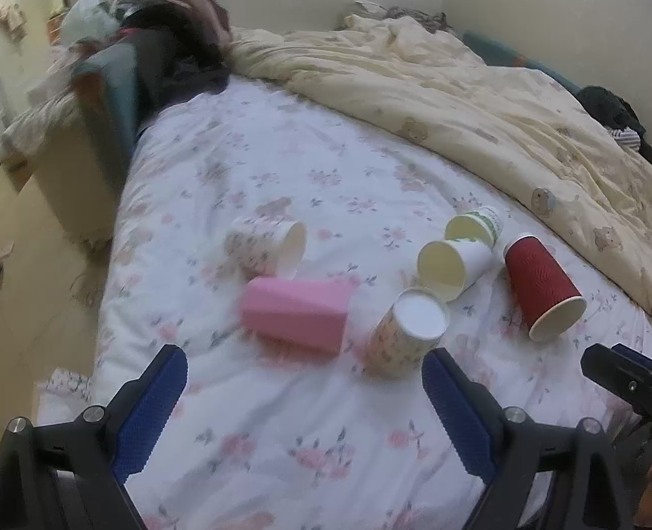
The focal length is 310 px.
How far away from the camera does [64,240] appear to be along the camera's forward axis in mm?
907

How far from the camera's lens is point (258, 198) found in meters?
0.428

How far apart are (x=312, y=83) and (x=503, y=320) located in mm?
646

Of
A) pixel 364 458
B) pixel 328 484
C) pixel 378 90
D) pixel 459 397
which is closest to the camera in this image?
pixel 459 397

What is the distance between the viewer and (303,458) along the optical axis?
21.8cm

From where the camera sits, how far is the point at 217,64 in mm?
870

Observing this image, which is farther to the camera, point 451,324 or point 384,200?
point 384,200

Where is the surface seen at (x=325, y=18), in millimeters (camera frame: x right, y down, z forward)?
(24, -1229, 1189)

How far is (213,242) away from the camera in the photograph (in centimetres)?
36.5

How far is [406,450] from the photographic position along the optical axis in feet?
0.759

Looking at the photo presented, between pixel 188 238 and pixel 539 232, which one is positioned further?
pixel 539 232

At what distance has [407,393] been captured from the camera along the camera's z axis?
0.891 ft

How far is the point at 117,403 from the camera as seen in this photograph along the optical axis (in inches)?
2.59

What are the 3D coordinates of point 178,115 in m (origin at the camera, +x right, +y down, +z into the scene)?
(-0.309, -0.321, 0.552)

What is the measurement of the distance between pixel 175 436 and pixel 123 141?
49.7 cm

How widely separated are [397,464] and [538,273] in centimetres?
26.9

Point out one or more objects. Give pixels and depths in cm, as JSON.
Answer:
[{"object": "white cup", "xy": [452, 264], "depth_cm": 31.6}, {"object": "red cup", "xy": [543, 287], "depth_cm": 29.7}, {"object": "cream quilt", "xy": [478, 108], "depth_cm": 61.9}, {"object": "floral cup", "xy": [264, 246], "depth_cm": 30.0}, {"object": "pink cup", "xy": [297, 314], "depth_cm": 26.1}, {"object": "green-banded cup", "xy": [475, 226], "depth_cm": 35.4}]

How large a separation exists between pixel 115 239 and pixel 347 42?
1.133 meters
